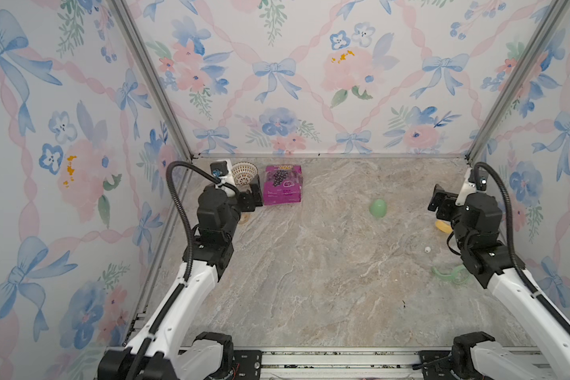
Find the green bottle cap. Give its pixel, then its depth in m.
(378, 207), 1.044 m
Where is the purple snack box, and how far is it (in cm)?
(283, 184), 105.7 cm
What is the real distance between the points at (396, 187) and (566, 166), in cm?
49.9
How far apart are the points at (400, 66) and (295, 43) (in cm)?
35.1
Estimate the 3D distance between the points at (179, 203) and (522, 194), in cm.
103.5
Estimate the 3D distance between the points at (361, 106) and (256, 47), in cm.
41.9
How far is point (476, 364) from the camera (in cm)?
63.3
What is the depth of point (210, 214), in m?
0.570
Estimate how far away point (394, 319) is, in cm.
83.4
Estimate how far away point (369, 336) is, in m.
0.811
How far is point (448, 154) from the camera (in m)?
1.277
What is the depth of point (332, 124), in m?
1.160
